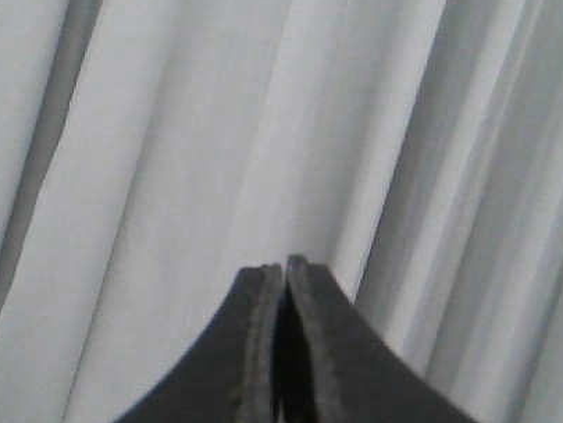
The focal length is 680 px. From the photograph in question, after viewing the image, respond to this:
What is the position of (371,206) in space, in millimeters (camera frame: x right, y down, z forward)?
(90, -5, 679)

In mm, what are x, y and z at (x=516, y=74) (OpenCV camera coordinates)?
(238, -139, 683)

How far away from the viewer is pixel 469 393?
71.2 centimetres

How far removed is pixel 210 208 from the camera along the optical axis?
672 millimetres

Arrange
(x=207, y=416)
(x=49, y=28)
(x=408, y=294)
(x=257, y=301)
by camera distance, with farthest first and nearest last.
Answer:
(x=408, y=294) > (x=49, y=28) > (x=257, y=301) > (x=207, y=416)

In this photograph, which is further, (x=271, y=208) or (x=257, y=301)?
(x=271, y=208)

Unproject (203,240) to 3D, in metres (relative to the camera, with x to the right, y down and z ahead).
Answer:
(-0.076, 0.028, 0.673)

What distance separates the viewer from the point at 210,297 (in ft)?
2.186

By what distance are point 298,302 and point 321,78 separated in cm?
57.1

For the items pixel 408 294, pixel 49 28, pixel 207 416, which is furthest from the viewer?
pixel 408 294

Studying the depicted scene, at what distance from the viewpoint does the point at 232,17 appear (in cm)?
67.0

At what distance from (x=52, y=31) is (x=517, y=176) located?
49.2 centimetres

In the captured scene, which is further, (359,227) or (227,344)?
(359,227)

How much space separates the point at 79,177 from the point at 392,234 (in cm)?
32.2

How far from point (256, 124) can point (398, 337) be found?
25.8cm

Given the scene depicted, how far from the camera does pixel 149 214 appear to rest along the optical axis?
0.684 m

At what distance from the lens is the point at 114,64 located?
2.089ft

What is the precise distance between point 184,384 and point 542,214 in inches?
26.52

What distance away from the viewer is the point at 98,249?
0.652 metres

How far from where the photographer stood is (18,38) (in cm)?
63.1

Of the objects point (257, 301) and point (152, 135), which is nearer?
point (257, 301)

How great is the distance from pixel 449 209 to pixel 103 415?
39.5 centimetres

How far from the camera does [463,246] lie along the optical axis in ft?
2.363
